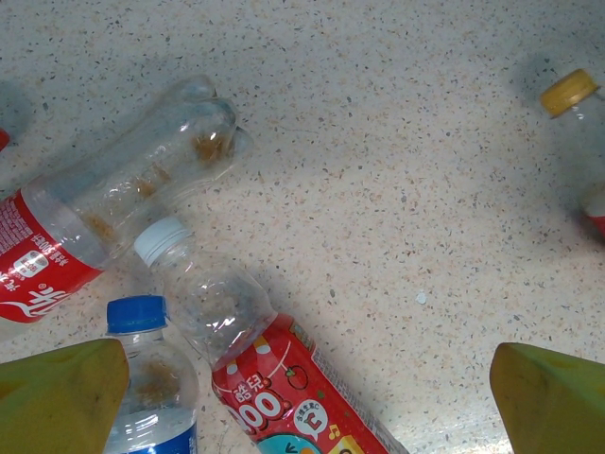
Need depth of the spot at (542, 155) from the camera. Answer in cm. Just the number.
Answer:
28.3
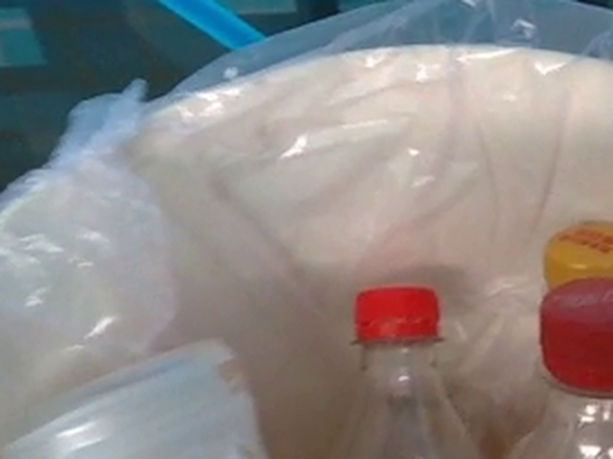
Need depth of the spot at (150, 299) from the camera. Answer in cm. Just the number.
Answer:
25.4
